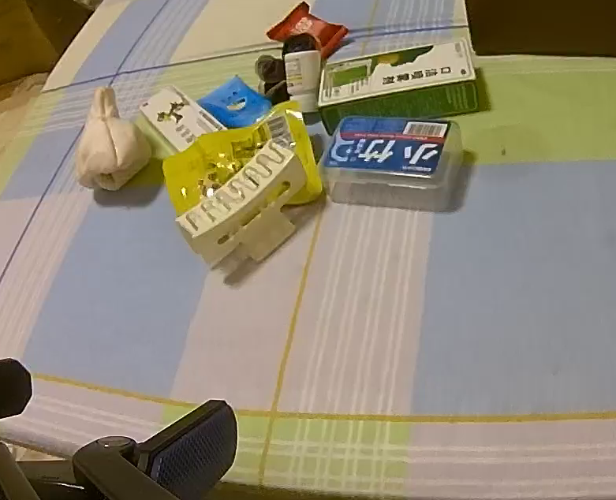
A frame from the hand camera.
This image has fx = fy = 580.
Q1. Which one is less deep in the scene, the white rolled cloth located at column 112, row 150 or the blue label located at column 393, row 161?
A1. blue label

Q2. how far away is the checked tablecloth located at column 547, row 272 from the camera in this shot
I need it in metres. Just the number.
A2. 0.312

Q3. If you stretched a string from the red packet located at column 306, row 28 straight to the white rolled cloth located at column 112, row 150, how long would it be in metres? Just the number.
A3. 0.206

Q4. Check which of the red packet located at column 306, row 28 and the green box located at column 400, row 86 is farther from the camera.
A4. red packet

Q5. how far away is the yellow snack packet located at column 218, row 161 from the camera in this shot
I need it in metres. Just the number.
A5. 0.409

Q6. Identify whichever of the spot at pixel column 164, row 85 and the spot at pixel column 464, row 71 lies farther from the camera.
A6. spot at pixel column 164, row 85

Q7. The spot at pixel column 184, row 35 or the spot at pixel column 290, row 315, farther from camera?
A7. spot at pixel column 184, row 35

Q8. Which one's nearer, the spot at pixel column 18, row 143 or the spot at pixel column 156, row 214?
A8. spot at pixel column 156, row 214

